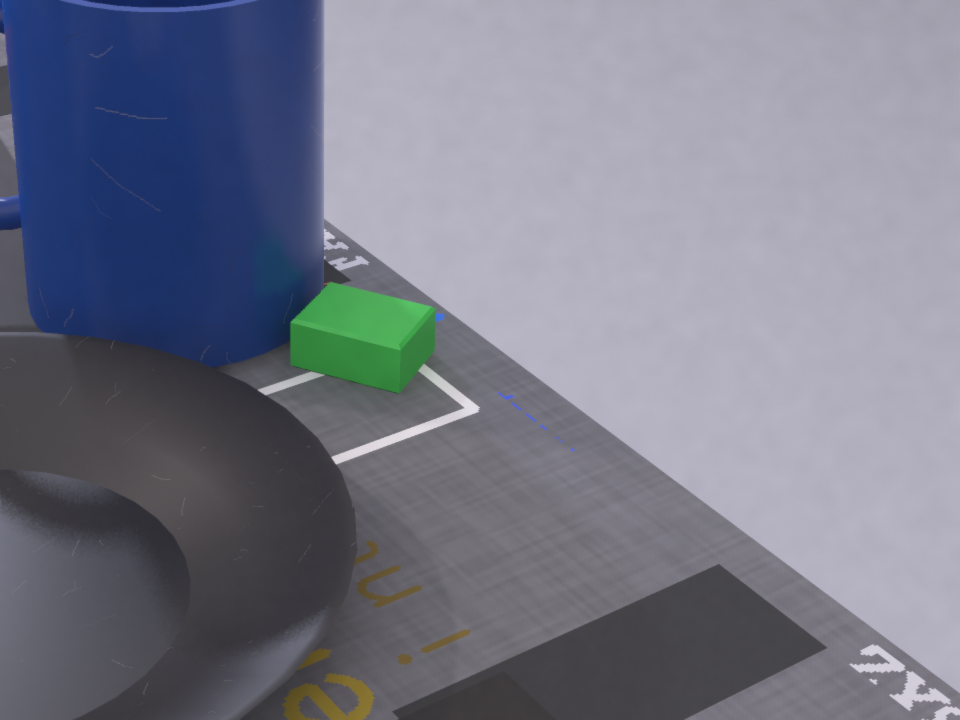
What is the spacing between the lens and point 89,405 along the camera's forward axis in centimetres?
55.0

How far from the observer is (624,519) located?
0.54m

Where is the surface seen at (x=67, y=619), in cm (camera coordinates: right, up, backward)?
(-9.9, -6.2, -48.9)

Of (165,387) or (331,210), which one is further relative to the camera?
(331,210)

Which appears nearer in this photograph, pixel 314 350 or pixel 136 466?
pixel 136 466

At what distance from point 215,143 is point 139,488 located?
9.6 centimetres

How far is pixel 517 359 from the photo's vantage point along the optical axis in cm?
217.7

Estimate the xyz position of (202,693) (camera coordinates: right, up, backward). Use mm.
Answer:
(-62, -74, -453)

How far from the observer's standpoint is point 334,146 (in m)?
2.59

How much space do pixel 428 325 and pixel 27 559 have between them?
0.471 feet

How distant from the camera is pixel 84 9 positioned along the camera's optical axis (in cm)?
53.1

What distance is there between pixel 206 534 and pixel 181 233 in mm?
95

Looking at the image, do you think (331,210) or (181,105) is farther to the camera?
(331,210)

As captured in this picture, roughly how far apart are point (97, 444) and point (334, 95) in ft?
7.26

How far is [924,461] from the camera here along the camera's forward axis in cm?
204.6

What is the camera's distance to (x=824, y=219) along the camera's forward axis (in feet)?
8.14

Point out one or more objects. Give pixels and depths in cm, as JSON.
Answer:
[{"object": "block", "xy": [363, 337], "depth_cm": 58.0}]

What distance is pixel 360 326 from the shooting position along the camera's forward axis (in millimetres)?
585
